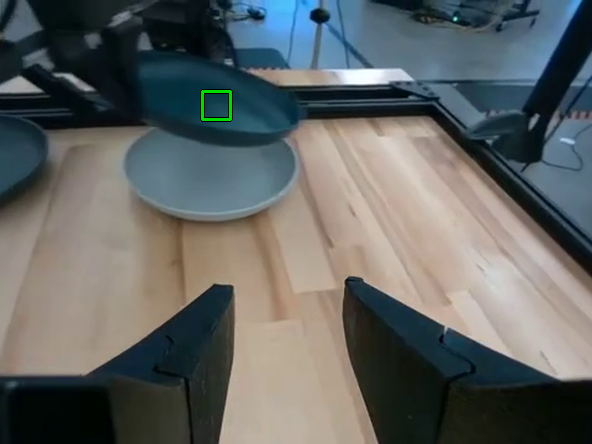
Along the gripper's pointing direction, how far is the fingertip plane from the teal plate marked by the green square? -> 34.4cm
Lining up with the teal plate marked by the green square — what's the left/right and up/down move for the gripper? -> left 5.4cm; up 2.5cm
